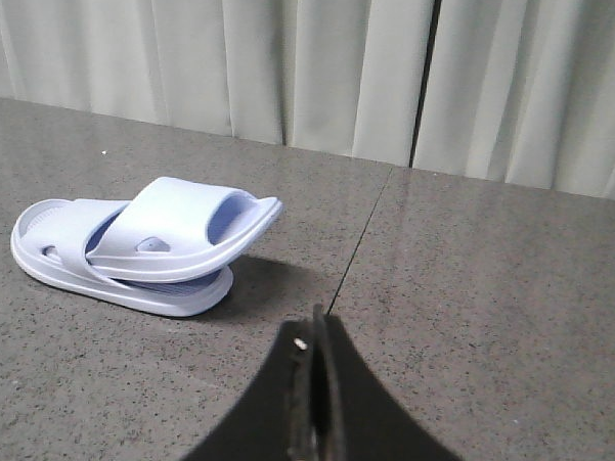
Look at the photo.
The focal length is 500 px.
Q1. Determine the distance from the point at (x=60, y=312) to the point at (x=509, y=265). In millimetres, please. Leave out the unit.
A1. 436

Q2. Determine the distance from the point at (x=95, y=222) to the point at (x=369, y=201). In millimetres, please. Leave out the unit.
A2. 331

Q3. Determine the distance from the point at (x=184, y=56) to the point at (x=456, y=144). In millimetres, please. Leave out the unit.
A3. 430

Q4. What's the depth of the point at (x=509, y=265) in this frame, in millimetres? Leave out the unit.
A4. 534

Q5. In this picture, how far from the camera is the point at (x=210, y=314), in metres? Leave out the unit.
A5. 0.443

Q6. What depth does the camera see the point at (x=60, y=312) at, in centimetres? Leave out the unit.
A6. 43.7

